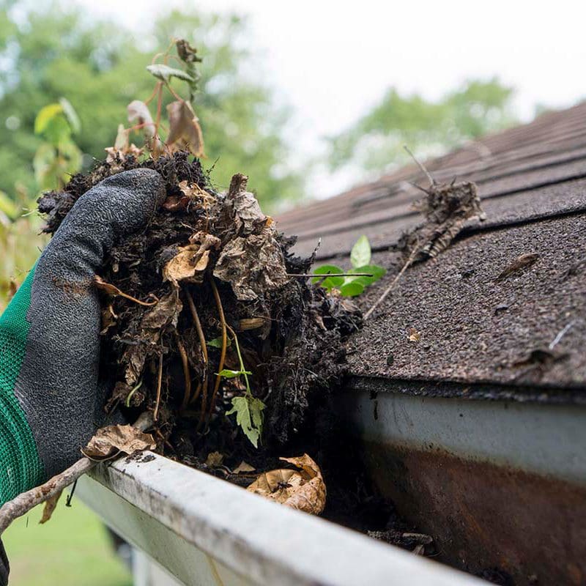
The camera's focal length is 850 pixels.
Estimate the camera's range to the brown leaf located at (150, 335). The depth at the brown leaf located at (150, 335) is 44.6 centimeters.
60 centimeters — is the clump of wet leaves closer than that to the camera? yes
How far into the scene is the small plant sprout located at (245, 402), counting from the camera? From the lens, the small plant sprout located at (245, 402) is about 45.2 centimeters away.
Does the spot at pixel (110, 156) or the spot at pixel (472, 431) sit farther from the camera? When the spot at pixel (110, 156) and the spot at pixel (472, 431) are compared by camera distance, the farther is the spot at pixel (110, 156).
